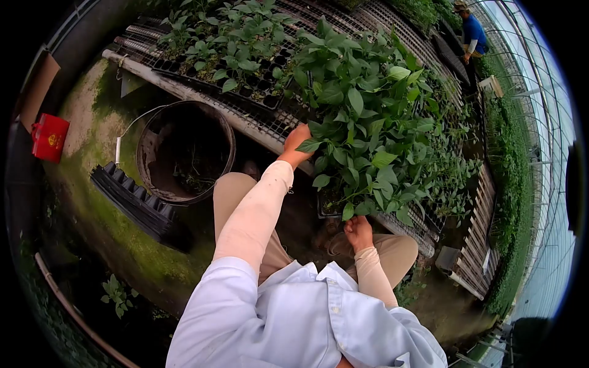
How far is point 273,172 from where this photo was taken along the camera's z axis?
37.5 centimetres

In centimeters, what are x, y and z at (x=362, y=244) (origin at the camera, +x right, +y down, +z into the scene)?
(19.5, 16.2, 50.1)

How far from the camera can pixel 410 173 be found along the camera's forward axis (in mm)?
439

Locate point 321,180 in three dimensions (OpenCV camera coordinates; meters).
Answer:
(0.066, -0.020, 0.470)

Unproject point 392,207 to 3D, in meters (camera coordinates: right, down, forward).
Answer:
(0.228, 0.044, 0.396)

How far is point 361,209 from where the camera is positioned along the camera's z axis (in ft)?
1.396

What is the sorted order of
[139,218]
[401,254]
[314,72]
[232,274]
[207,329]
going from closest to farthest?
[207,329] < [232,274] < [139,218] < [314,72] < [401,254]

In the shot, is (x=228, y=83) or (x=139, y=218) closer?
(x=139, y=218)

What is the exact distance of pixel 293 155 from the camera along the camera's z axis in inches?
15.90

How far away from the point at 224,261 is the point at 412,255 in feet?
1.808

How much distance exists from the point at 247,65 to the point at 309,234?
29.17 inches

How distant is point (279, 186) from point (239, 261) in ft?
0.544

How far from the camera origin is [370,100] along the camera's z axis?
43.0 centimetres

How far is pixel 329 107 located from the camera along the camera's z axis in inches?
21.19

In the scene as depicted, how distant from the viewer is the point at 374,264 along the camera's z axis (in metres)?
0.456

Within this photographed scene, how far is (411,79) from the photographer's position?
0.351 meters

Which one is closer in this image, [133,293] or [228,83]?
[228,83]

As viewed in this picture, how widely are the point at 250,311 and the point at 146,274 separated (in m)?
0.955

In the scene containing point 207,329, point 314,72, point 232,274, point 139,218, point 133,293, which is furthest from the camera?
point 133,293

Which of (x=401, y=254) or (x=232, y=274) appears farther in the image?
(x=401, y=254)

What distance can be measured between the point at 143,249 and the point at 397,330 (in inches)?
41.96

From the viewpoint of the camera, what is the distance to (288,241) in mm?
842

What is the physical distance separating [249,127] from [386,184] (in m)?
0.432
